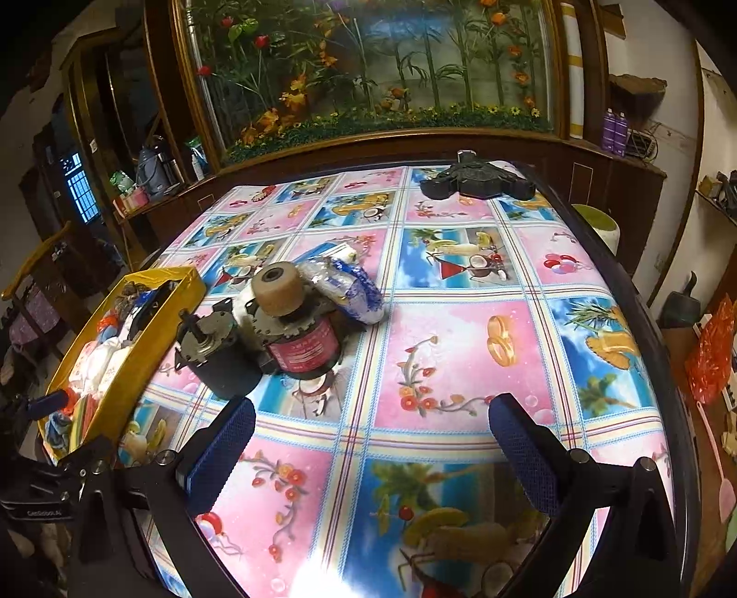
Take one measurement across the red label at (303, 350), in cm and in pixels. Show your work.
Real size: about 4.2 cm
Edge pixels: (279, 363), (335, 335)
Size in the image = sqrt((335 - 279)^2 + (363 - 335)^2) = 63 px
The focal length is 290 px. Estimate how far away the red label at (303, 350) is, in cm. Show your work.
Depth = focal length * real size / size in the image = 290 * 4.2 / 63 = 19.3 cm
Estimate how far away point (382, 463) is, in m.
0.140
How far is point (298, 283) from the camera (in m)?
0.164
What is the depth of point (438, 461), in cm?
13.6
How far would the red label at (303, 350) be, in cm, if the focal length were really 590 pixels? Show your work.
Depth = focal length * real size / size in the image = 590 * 4.2 / 63 = 39.3 cm
